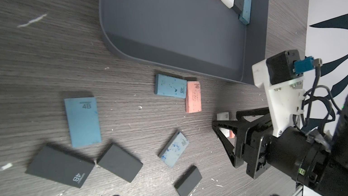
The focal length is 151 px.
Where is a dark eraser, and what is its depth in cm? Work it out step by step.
Pixel: (189, 184)
Endpoints: (178, 193), (198, 171)
Apparent span = sqrt((198 - 178)**2 + (193 - 171)**2) = 30 px
Physical span ~ 4.5 cm
Depth = focal length * physical span / apparent span = 151 * 4.5 / 30 = 22.6 cm
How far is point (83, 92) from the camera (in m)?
0.152
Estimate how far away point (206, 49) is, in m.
0.245
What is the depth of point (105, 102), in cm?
16.6
